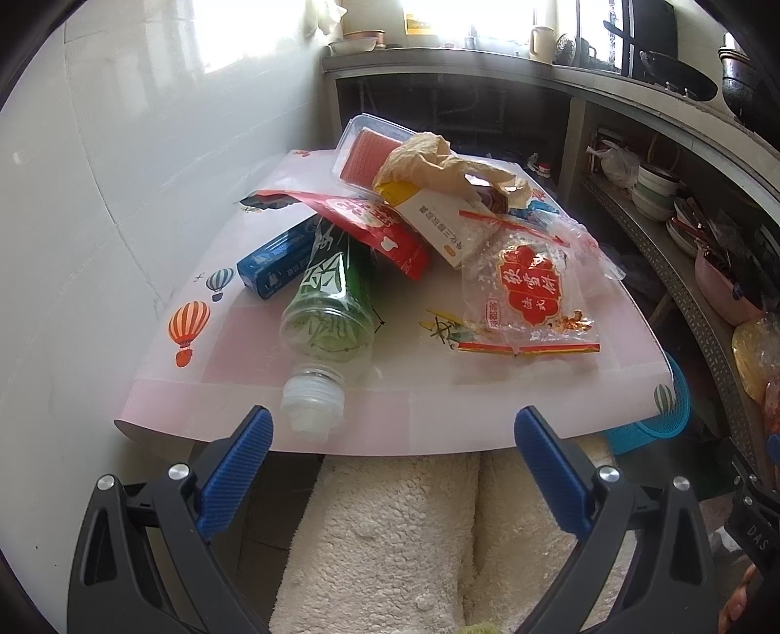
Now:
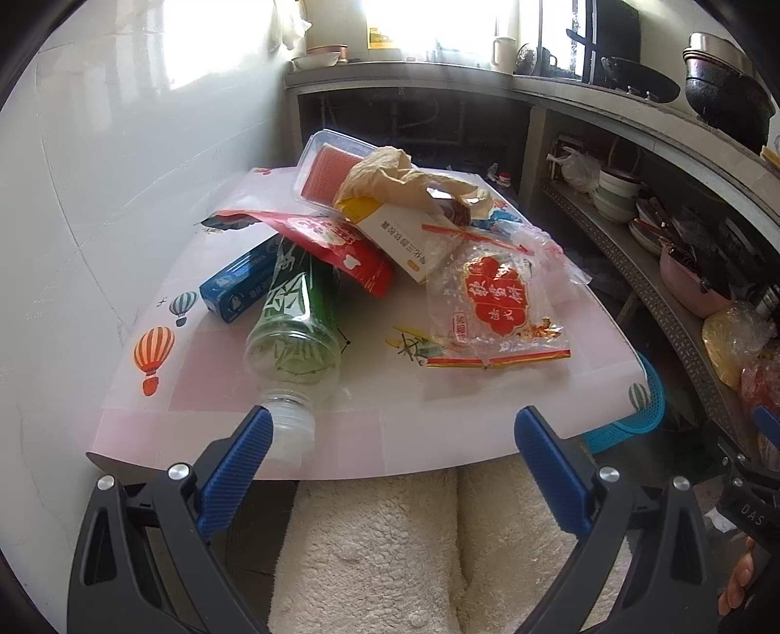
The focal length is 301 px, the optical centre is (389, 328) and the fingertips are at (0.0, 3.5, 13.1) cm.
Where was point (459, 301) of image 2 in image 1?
[493, 288]
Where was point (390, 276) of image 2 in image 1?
[427, 260]
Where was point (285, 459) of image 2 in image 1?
[314, 432]
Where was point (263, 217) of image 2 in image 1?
[302, 198]
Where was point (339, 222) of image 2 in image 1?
[378, 204]
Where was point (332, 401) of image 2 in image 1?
[364, 379]
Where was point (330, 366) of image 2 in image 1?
[363, 345]
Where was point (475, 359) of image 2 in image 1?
[505, 346]
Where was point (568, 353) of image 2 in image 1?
[597, 348]
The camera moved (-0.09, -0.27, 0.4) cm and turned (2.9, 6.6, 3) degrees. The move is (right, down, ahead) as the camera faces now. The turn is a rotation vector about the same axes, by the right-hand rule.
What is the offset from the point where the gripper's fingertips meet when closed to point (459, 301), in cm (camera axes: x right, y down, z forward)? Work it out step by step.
Same point in image 1: (493, 288)
Lens distortion: small
Corrected for the turn = (493, 288) rotated by (-2.9, -6.6, -3) degrees = (453, 300)
Shift in x = 453 - 459 = -6 px, too small to triangulate
Estimated depth ≈ 24.7 cm
Right of the camera ≈ 5.9 cm
Down from the camera ≈ -2.2 cm
From the fingertips = (right, down, depth) - fingertips = (5.9, -2.2, 24.7) - (0.0, 3.5, 13.1) = (5.9, -5.7, 11.6) cm
Would the fingertips close on that exact spot? no
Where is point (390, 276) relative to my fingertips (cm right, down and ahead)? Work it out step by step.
Same point in image 1: (427, 260)
Lens distortion: small
Corrected for the turn = (427, 260) rotated by (-2.9, -6.6, -3) degrees = (389, 275)
Shift in x = 389 - 390 = -1 px, too small to triangulate
Estimated depth ≈ 28.7 cm
Right of the camera = (x - centre x) * depth / focal length = (390 - 389) * 28.7 / 301 = 0.1 cm
Down from the camera = (y - centre y) * depth / focal length = (276 - 328) * 28.7 / 301 = -5.0 cm
From the fingertips = (right, down, depth) - fingertips = (0.1, -5.0, 28.7) - (0.0, 3.5, 13.1) = (0.1, -8.5, 15.6) cm
Would the fingertips close on that exact spot? no
